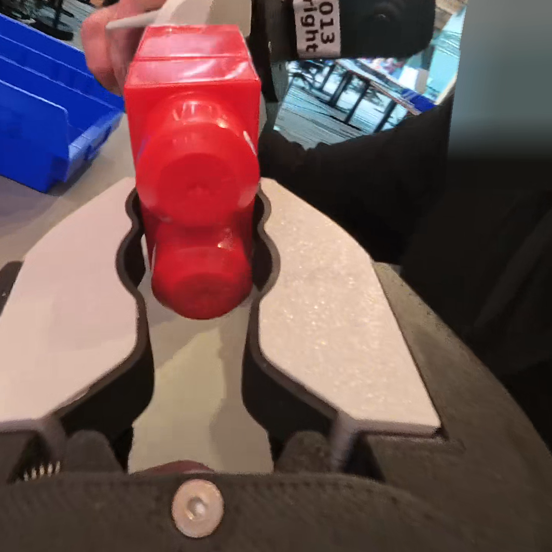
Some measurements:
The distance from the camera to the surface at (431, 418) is 7 cm.
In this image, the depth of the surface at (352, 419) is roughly 7 cm.
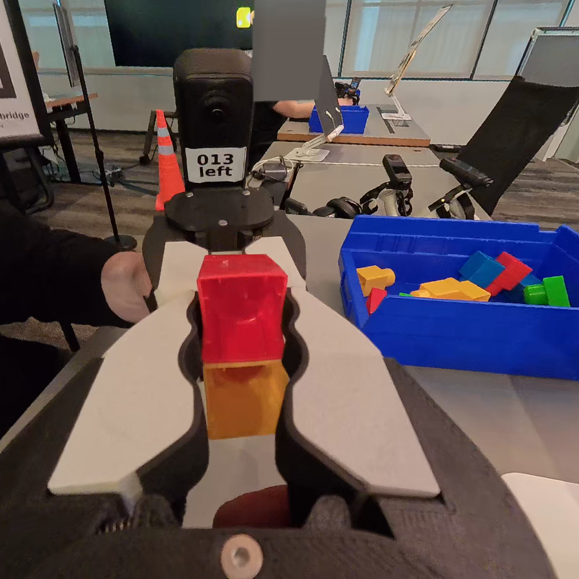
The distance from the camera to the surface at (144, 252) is 20 cm.
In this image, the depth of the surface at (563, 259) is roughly 53 cm.
